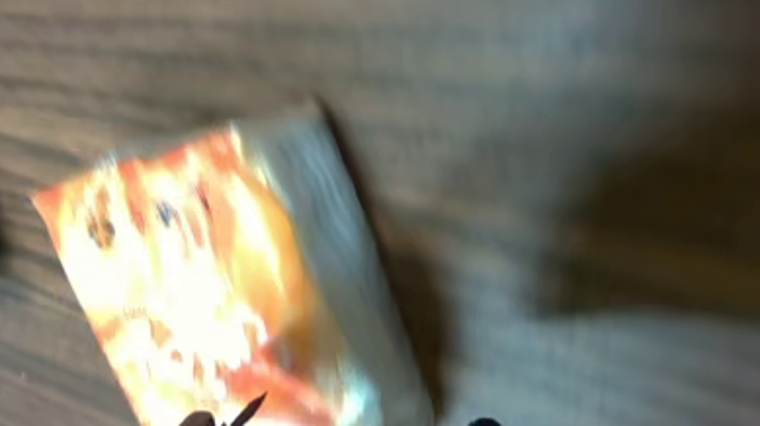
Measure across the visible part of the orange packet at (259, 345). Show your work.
Physical span: about 5.3 cm
Opposite edges: (129, 399), (388, 293)
Apparent span = sqrt((388 - 129)^2 + (399 - 293)^2) = 280 px
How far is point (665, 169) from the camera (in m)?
0.092
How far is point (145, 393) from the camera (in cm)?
11.7
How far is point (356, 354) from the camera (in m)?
0.106
